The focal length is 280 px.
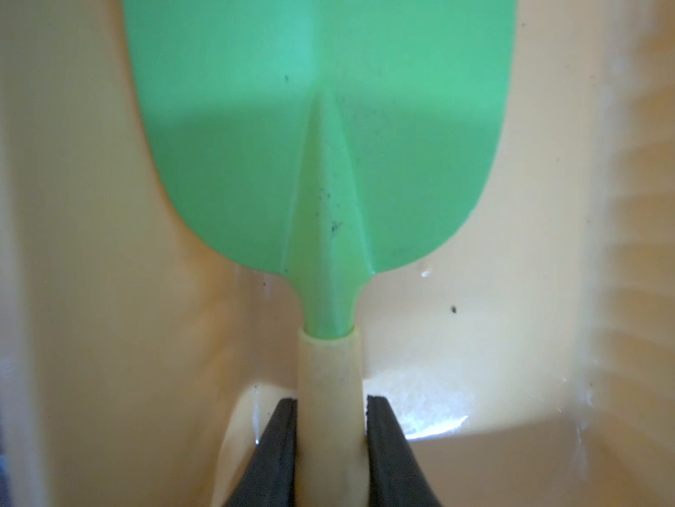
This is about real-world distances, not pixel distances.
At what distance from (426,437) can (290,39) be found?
0.429 ft

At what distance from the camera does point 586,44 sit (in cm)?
9.6

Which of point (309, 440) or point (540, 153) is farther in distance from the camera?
point (540, 153)

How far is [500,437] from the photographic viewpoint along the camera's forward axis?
11.4 cm

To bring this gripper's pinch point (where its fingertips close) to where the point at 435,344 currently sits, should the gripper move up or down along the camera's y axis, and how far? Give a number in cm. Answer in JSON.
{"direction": "up", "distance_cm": 1.8}

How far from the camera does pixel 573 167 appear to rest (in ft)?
0.336

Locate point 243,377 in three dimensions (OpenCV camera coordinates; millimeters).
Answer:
(-34, 42, 102)

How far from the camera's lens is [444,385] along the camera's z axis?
110 mm

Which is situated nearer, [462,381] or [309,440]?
[309,440]

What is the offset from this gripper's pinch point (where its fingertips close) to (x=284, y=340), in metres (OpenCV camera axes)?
(-0.018, -0.021, 0.006)

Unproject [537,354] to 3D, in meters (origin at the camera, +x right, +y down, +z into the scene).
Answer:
(0.077, 0.036, 0.110)

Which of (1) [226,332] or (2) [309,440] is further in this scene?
(1) [226,332]

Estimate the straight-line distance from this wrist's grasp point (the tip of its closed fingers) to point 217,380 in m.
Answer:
0.041

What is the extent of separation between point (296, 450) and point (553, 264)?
0.106 metres

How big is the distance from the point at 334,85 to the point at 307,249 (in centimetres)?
3.6

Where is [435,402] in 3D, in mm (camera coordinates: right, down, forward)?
(38, 54, 110)

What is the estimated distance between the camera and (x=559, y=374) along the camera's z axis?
11.1 cm

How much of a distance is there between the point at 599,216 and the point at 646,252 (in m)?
0.017

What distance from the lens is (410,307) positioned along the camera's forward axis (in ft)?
0.345

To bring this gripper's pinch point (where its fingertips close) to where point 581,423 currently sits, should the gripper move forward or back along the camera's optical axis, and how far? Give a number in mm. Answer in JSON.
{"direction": "forward", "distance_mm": 18}

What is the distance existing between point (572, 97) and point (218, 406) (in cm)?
15.9

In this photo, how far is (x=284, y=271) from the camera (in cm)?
7.1

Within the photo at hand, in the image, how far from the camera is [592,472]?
113 mm

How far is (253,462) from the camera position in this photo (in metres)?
0.067

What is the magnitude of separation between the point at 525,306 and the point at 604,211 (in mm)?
41
